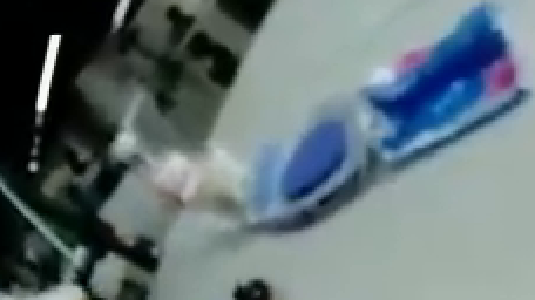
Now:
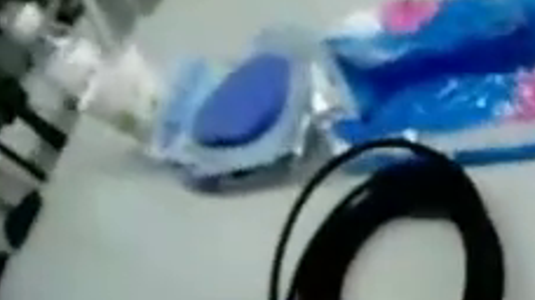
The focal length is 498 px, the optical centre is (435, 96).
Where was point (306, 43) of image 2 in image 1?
[350, 102]
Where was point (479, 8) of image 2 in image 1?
[452, 36]
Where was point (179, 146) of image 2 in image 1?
[273, 205]
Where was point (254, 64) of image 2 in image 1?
[316, 131]
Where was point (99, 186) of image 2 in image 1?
[205, 269]
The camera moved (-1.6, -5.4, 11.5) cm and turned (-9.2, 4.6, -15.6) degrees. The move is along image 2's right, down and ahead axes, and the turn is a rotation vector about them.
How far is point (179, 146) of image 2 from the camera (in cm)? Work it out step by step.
Same point in image 1: (273, 205)
Lens distortion: too large to triangulate
Estimated depth ~ 34.3 cm
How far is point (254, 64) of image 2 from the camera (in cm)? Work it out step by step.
Same point in image 1: (316, 131)
Lens distortion: too large to triangulate
Estimated depth ~ 34.0 cm
